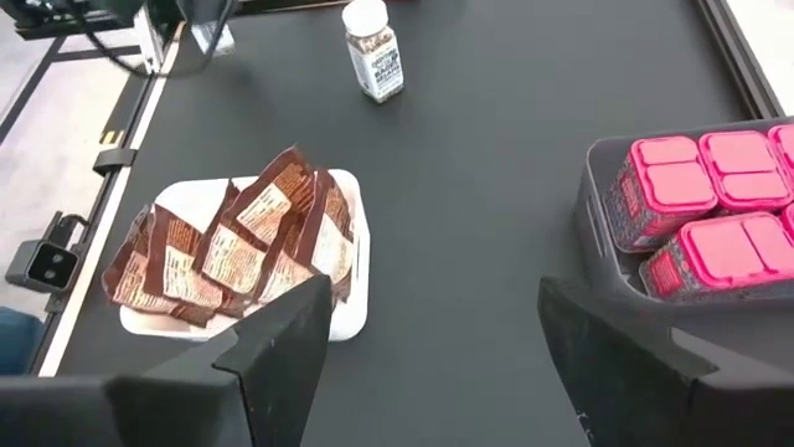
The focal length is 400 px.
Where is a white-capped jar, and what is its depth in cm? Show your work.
Pixel: (374, 22)
Edge pixels: (352, 56), (396, 43)
Size in pixels = √((396 − 352)² + (56 − 43)²) = 46 px
Physical size ≈ 5.0 cm
Depth = focal length × physical size ÷ size in pixels = 400 × 5.0 ÷ 46 = 43.5 cm
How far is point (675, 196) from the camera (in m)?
0.29
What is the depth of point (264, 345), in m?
0.07
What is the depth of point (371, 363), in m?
0.36
